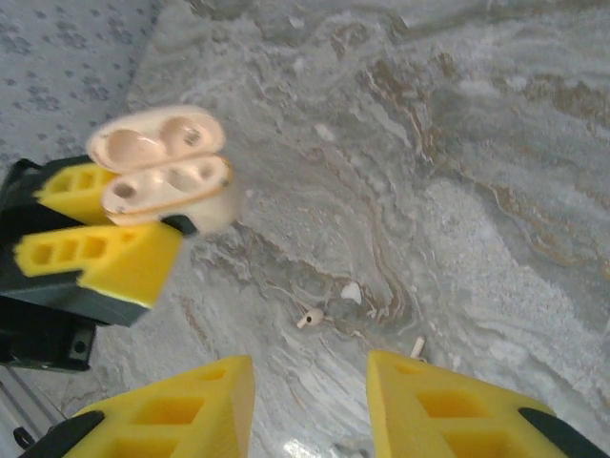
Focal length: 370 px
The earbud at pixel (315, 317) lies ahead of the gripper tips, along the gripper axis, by 0.213 metres.
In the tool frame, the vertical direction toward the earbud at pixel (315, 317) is down.
